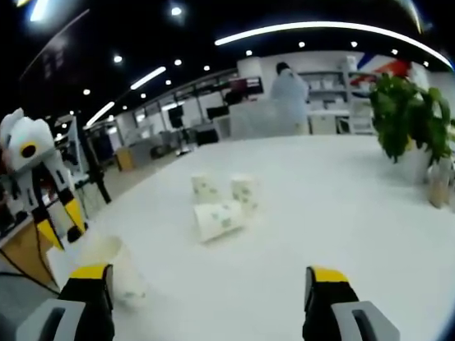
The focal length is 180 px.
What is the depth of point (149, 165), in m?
4.90
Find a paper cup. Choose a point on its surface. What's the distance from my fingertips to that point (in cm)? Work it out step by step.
Where the fingertips would meet: at (221, 262), depth ≈ 12.8 cm
Paper cup: at (217, 218), depth ≈ 29.2 cm
Ahead = object depth - fingertip depth = 29.2 - 12.8 = 16.4 cm
Right of the fingertips ≈ 0.6 cm
Down from the fingertips ≈ -0.8 cm
Total distance = √(ahead² + right² + down²) = √(16.4² + 0.6² + (-0.8)²) = 16.4 cm
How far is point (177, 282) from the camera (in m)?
0.24
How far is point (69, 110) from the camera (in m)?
3.49
